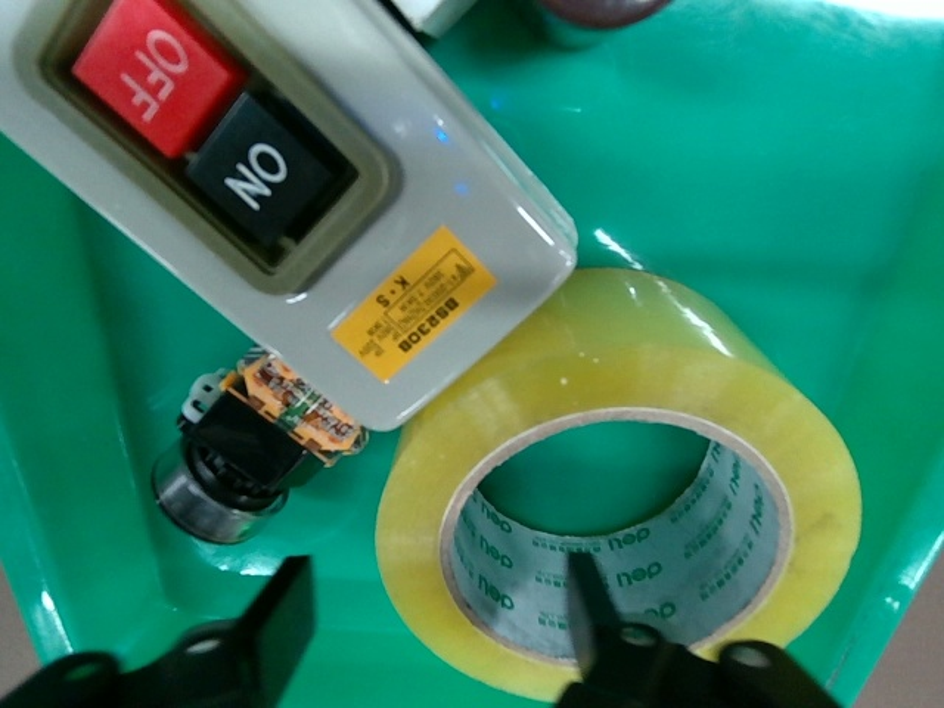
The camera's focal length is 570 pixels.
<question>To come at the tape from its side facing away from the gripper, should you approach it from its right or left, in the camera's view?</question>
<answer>Right.</answer>
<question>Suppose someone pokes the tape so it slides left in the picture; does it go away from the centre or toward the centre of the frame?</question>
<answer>Toward the centre.</answer>
